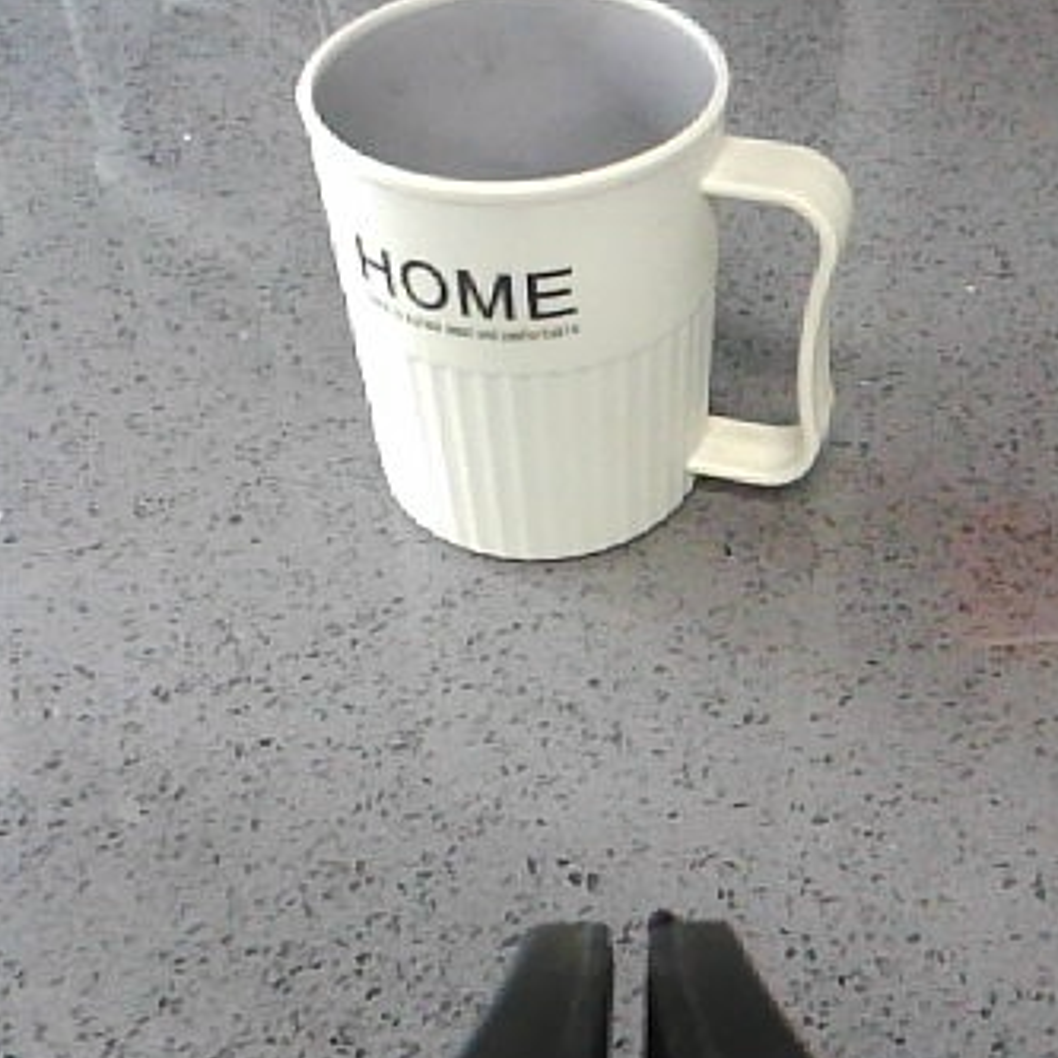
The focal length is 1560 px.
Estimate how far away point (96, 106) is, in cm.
47.5
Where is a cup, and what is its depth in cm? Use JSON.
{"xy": [522, 147], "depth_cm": 35.6}
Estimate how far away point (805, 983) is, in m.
0.278
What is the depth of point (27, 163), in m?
0.455
